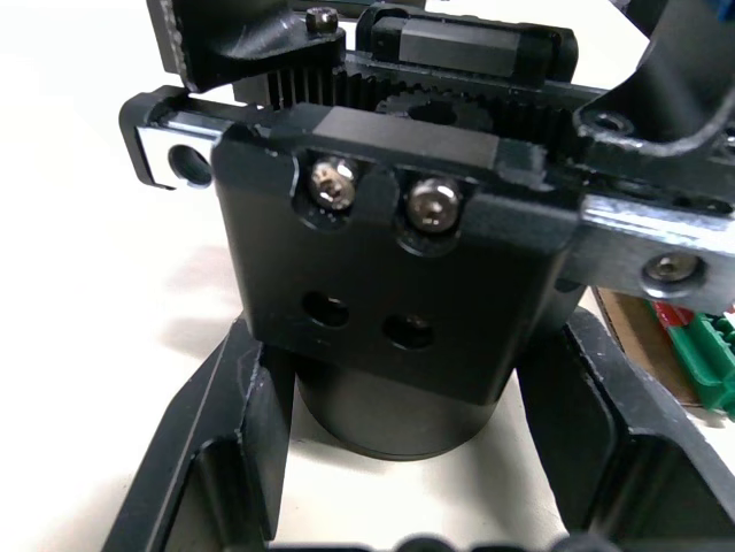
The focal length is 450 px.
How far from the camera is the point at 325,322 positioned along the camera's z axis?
0.061 metres

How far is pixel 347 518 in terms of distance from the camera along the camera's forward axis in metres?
0.083

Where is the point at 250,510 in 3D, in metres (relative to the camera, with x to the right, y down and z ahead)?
(-0.017, 0.033, 0.064)

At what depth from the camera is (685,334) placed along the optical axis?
4.10 inches

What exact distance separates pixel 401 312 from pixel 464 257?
0.033 ft

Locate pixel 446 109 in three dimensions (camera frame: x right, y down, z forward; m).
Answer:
(0.011, -0.024, 0.064)

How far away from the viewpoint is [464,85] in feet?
0.230

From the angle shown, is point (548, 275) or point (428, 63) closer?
point (548, 275)

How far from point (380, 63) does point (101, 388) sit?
0.085m

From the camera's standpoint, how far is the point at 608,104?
0.204ft

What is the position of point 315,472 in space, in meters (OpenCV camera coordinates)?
(-0.010, 0.038, 0.088)

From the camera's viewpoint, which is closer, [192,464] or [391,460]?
[192,464]

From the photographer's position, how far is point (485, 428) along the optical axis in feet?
0.310

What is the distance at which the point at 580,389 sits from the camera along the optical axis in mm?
65

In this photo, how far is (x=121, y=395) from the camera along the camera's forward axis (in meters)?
0.094

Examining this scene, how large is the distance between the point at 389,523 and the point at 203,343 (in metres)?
0.055

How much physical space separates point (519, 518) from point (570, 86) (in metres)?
0.075

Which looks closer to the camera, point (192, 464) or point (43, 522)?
point (192, 464)

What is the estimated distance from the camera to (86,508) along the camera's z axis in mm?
79

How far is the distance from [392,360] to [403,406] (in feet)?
0.061
